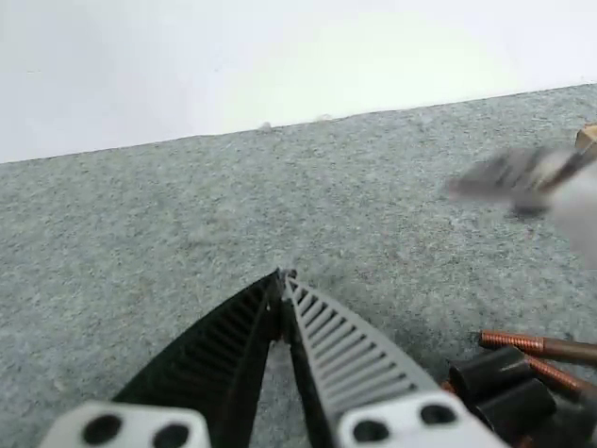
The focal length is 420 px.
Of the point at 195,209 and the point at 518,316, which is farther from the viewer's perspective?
the point at 195,209

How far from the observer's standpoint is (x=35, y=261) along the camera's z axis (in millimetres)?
336

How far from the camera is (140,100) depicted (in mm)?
441

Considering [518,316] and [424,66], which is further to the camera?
[424,66]

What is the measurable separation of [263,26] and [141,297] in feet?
0.886

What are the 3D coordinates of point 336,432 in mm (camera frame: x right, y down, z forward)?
(7, 37, 76)

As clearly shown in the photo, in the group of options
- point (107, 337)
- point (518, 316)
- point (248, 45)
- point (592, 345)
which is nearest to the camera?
point (592, 345)

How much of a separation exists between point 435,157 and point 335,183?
0.301 feet

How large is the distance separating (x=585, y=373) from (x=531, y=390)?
4.0cm

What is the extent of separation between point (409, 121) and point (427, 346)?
0.267 meters

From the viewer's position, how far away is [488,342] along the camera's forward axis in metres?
0.223

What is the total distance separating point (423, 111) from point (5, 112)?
438mm

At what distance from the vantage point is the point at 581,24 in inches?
16.14

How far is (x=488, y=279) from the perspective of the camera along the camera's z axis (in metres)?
0.261

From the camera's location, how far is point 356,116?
0.453 meters

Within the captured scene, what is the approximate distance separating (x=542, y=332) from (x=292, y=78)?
31.9cm

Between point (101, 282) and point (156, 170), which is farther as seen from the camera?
point (156, 170)

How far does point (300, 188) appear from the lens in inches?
14.30

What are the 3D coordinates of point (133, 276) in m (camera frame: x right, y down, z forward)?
(-0.118, 0.038, 0.305)

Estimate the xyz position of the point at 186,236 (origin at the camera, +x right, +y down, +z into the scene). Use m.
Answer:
(-0.088, 0.010, 0.332)

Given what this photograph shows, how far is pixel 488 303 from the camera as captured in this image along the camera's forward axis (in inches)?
9.74

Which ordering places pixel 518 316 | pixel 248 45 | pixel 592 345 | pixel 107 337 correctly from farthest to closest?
pixel 248 45 → pixel 107 337 → pixel 518 316 → pixel 592 345

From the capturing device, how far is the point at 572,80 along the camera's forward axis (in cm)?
44.5
